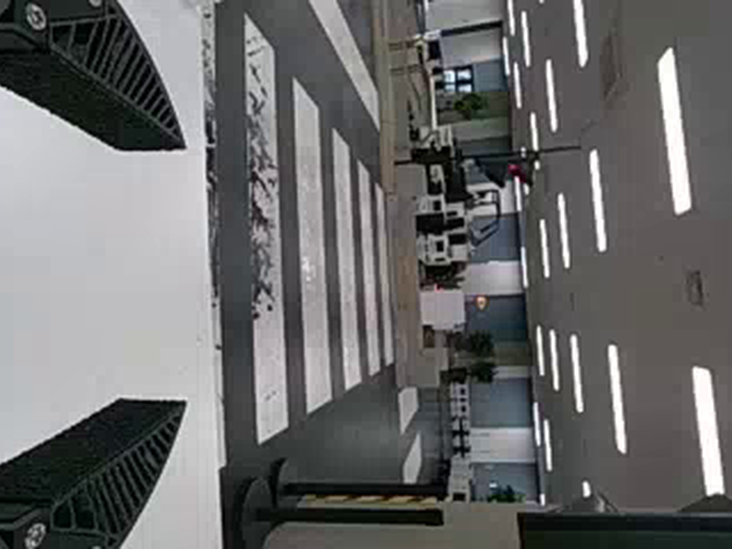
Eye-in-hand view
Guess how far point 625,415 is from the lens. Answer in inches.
221.7 in or so.
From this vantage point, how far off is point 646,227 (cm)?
Point 646,227 sits about 462.7 cm away.
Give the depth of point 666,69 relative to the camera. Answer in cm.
It's roughly 386.5 cm from the lens.
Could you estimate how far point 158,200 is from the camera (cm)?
Somewhere near 55.8 cm.
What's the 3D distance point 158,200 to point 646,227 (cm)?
approx 497.5 cm
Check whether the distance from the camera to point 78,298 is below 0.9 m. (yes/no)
Yes
